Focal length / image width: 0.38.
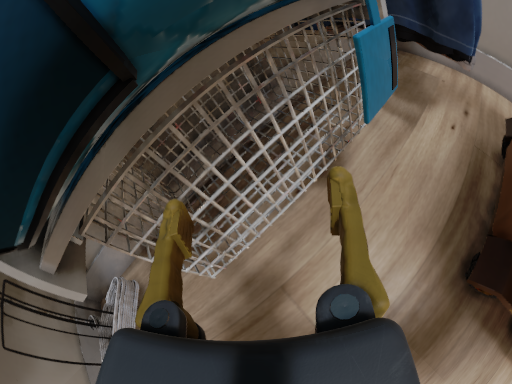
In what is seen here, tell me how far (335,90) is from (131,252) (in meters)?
0.33

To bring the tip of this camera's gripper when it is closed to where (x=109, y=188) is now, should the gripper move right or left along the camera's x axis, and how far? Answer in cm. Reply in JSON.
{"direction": "left", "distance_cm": 12.2}

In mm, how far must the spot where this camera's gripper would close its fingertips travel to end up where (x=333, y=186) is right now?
55

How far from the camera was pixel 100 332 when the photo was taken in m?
0.37

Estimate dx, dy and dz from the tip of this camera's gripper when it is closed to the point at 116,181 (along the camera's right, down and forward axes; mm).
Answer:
(-115, -14, -4)

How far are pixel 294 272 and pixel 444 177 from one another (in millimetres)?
403

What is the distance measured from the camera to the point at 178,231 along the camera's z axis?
106 millimetres

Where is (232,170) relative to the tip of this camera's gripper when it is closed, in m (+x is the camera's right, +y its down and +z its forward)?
(-0.069, -0.069, 0.437)

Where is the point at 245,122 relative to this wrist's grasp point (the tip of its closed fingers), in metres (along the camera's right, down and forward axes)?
(-0.010, -0.073, 0.044)

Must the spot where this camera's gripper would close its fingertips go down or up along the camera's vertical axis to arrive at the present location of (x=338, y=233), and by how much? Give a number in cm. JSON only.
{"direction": "down", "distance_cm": 1.8}

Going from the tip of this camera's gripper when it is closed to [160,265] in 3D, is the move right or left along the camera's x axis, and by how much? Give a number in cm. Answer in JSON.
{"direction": "left", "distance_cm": 4.7}

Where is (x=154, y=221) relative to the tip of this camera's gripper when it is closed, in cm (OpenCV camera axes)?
(-10.3, 2.5, 4.3)

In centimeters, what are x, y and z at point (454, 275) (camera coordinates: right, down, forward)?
(37.2, 15.7, 20.2)

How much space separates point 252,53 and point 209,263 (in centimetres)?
27.6

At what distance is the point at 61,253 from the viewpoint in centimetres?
10.8

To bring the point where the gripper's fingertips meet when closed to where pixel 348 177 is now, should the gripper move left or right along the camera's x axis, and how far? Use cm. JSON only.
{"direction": "right", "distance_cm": 5.7}

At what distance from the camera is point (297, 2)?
109mm

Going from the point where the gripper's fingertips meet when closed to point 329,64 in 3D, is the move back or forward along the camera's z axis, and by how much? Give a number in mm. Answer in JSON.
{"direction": "forward", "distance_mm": 57}

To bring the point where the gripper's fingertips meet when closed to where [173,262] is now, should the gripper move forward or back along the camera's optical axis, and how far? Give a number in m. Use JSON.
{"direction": "back", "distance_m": 0.042}

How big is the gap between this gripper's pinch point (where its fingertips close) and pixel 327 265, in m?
0.28
